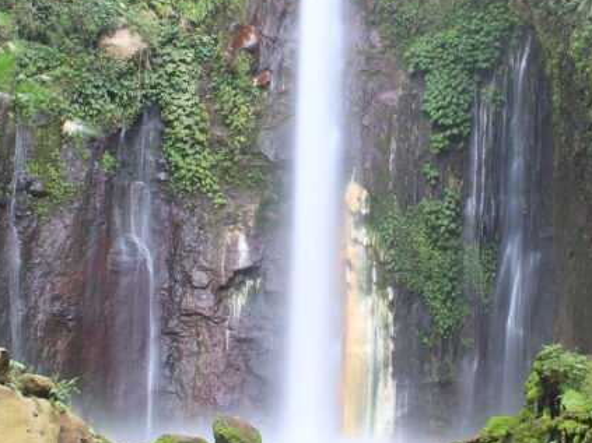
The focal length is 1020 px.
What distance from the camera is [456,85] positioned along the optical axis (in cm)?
1993

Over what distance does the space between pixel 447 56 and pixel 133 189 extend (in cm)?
675

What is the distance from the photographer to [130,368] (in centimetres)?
1903

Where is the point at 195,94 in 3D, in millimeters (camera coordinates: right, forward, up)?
(-2061, 20927, 2618)

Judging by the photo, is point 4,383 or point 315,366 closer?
point 4,383

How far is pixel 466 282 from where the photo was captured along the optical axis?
62.4ft

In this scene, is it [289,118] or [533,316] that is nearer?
[533,316]

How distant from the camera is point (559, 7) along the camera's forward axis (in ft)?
58.7

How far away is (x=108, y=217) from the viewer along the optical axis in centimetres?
1945

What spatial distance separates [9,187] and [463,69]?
29.3 ft

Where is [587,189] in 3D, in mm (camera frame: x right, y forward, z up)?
(4694, 16285, 521)

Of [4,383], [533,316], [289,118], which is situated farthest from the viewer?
[289,118]

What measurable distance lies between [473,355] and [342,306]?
2686mm

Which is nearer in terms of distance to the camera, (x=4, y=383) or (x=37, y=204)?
(x=4, y=383)

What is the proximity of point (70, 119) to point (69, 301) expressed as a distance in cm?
346

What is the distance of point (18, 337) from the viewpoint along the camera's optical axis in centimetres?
1807

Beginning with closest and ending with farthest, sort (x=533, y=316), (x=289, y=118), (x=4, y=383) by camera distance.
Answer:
(x=4, y=383)
(x=533, y=316)
(x=289, y=118)

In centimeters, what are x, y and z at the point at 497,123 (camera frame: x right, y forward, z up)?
(379, 1901, 184)

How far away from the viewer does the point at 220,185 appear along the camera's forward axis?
20.4 meters

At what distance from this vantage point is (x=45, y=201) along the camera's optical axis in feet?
61.5

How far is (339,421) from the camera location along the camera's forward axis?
19.0 metres

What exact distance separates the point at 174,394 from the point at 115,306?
198cm

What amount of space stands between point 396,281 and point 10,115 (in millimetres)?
7808
